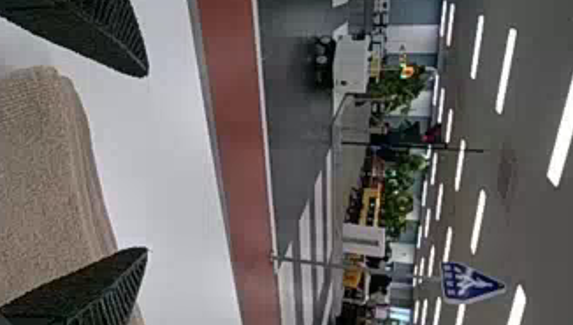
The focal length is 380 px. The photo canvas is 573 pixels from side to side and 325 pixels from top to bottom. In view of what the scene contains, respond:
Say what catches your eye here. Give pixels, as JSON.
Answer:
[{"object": "towel", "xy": [30, 181]}]

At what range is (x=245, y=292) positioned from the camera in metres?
3.161

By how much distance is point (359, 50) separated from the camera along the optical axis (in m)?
4.916

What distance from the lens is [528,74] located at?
4.813 metres

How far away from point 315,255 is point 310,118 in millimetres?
2199

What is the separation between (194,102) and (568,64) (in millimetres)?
4439

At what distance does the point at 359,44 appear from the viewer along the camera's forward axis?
16.134ft

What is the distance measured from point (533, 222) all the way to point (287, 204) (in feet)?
9.411

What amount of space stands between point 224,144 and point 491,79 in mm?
5858

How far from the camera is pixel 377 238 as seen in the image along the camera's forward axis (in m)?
7.506

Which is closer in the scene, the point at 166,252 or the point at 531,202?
the point at 166,252

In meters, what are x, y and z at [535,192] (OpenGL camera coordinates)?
(2.900, -0.348, -4.351)

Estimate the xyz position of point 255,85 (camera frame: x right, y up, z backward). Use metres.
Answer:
(-0.243, 0.614, -3.024)

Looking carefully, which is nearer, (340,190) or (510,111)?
(510,111)

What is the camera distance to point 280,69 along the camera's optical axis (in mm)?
3632

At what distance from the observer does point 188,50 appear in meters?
0.446

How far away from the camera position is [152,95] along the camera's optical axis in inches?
15.42
